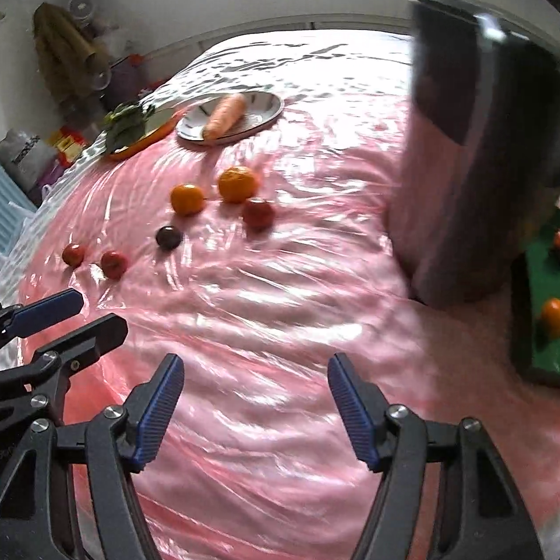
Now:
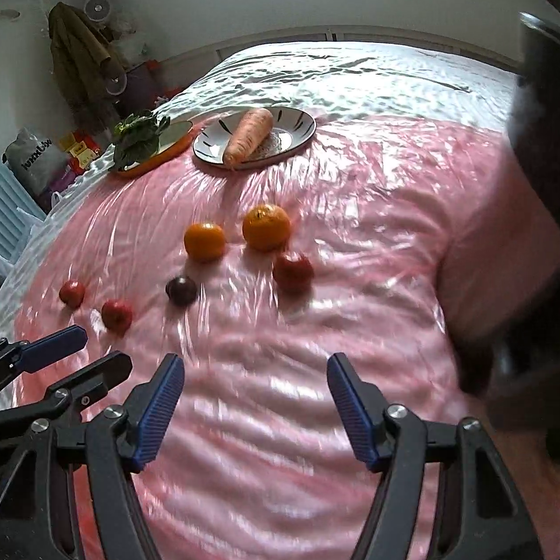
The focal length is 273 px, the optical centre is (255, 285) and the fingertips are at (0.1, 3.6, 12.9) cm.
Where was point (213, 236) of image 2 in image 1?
[194, 194]
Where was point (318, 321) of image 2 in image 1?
[277, 247]
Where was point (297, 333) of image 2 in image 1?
[261, 256]
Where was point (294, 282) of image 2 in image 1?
[258, 220]
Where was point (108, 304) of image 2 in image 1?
[106, 254]
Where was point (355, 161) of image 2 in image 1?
[313, 130]
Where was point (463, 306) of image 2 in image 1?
[405, 236]
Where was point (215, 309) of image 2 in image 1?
[195, 247]
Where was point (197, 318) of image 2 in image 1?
[181, 255]
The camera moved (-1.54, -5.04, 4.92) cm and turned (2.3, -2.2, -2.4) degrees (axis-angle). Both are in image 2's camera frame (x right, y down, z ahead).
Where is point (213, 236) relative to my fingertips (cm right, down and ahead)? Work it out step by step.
In image 1: (194, 194)
Lens distortion: too large to triangulate
Depth by eye ≈ 25.5 cm
Right of the camera = (x - centre x) · depth / focal length = (213 - 255) · 25.5 / 273 = -3.9 cm
Down from the camera = (y - centre y) · depth / focal length = (236 - 285) · 25.5 / 273 = -4.6 cm
Offset = (right, down, depth) - fingertips = (-3.9, -4.6, 25.5) - (0.1, 3.6, 12.9) = (-4.0, -8.2, 12.6) cm
Would the fingertips close on that exact spot? no
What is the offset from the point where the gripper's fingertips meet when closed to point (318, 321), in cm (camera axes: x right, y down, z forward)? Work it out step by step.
In image 1: (277, 247)
Lens distortion: small
Without the rotation = (277, 247) rotated by (-2.3, 2.2, 2.4) degrees = (289, 259)
Disparity in y = 259 - 321 = -62 px
Pixels from centre = 259 - 285 = -26 px
Depth = (focal length · move down - pixels from centre · move ahead) / disparity = (273 · (-5.04) - (-26) · 4.92) / (-62) = (-1375.92 - (-127.92)) / (-62) = -1248 / (-62) = 20.1 cm
Right of the camera = (x - centre x) · depth / focal length = (318 - 255) · 20.1 / 273 = 4.6 cm
Down from the camera = (y - centre y) · depth / focal length = (321 - 285) · 20.1 / 273 = 2.7 cm
Offset = (right, down, depth) - fingertips = (4.6, 2.7, 20.1) - (0.1, 3.6, 12.9) = (4.5, -0.9, 7.2) cm
Would the fingertips close on that exact spot? no
